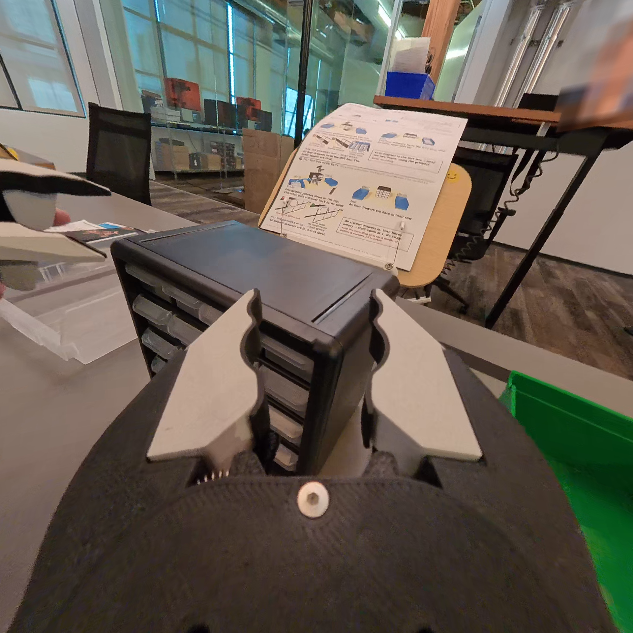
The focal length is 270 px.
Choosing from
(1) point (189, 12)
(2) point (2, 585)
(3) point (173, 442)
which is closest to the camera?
(3) point (173, 442)

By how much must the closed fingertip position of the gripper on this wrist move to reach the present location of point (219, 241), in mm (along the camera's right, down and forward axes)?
(-108, -69, 142)

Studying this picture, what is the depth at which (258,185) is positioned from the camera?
3438 mm

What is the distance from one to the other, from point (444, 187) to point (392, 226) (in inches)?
4.33

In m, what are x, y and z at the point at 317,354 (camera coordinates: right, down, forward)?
(0.001, 0.026, 0.177)

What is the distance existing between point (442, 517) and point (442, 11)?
9.998 feet

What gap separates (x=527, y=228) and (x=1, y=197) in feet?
15.556

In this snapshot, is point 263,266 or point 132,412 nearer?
point 132,412

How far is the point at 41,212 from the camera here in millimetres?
245

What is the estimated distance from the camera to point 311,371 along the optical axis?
198mm

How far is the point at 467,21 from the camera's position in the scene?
2.841 metres

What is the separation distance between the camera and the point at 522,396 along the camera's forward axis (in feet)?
1.192

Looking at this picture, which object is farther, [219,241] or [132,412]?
[219,241]

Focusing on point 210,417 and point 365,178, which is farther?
point 365,178

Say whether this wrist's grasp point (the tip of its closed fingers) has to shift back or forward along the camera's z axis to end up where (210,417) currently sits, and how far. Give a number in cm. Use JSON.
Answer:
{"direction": "back", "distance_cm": 8.4}

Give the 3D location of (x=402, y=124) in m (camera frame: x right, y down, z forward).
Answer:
(0.177, -0.398, 0.549)

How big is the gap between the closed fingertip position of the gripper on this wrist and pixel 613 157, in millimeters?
4761

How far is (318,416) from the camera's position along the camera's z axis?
8.16 inches

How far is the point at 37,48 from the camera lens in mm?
3356

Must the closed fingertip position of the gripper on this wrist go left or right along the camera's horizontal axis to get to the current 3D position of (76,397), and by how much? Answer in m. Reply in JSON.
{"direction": "left", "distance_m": 0.321}

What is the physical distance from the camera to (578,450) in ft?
1.142

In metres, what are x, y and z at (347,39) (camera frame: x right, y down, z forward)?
(0.422, -3.706, 3.556)

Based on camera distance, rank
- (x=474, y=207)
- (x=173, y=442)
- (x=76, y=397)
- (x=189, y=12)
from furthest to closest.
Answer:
(x=189, y=12) → (x=474, y=207) → (x=76, y=397) → (x=173, y=442)

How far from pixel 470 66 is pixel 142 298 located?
164.73 inches

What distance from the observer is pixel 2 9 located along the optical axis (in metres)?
3.057

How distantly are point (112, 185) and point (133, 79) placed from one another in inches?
164.45

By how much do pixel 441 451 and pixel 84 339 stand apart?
1.585 ft
